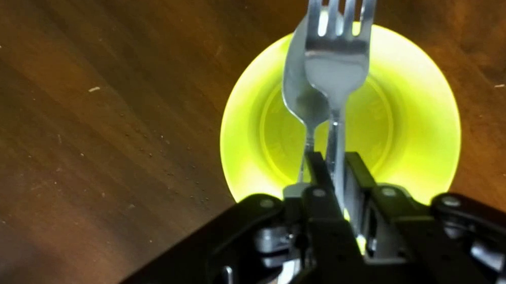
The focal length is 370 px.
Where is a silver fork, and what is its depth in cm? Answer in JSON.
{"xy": [337, 54], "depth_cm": 16.0}
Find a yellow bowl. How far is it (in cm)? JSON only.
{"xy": [402, 132], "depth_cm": 22.8}
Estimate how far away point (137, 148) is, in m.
0.24
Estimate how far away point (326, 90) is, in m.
0.17
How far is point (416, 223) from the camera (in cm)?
10.3
